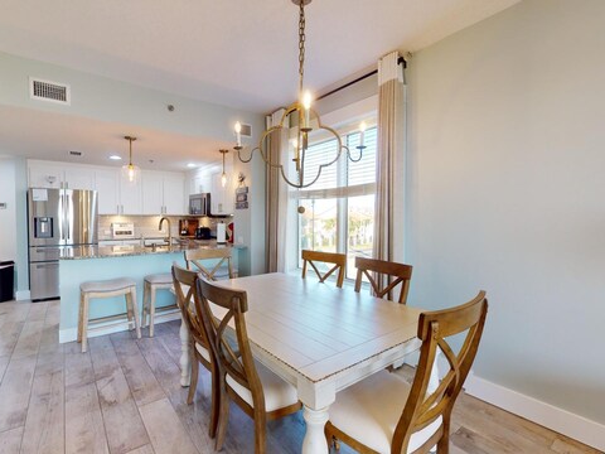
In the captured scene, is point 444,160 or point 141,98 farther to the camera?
point 141,98

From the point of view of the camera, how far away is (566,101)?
1.95 m

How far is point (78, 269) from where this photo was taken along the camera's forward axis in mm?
3058

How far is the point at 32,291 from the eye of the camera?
4378mm

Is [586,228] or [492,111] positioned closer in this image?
[586,228]

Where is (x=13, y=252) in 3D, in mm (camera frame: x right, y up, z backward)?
(-4673, -416, -4542)

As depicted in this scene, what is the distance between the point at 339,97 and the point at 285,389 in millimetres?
2868

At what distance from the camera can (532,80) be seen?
2.07m

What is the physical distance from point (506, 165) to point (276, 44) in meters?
1.94

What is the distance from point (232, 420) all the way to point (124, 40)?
2888 millimetres

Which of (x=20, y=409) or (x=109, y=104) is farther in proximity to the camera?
(x=109, y=104)

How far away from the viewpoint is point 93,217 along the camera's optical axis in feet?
16.4

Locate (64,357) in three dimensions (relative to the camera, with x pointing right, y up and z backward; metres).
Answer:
(-2.18, -1.19, -2.62)

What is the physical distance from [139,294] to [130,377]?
55.2 inches

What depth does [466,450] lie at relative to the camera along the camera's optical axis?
1.76 metres

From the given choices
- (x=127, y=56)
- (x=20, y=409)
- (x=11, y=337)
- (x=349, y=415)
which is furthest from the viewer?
(x=11, y=337)

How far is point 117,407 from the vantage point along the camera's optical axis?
1948mm

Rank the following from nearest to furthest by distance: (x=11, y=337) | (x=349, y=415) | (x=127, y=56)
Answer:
(x=349, y=415) < (x=127, y=56) < (x=11, y=337)

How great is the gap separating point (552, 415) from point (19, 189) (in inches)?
269

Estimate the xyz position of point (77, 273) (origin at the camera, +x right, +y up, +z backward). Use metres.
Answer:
(-2.40, -0.49, -3.05)

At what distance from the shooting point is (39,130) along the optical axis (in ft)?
10.2

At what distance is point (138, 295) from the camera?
3.53 meters

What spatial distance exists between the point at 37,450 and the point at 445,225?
3.01 m
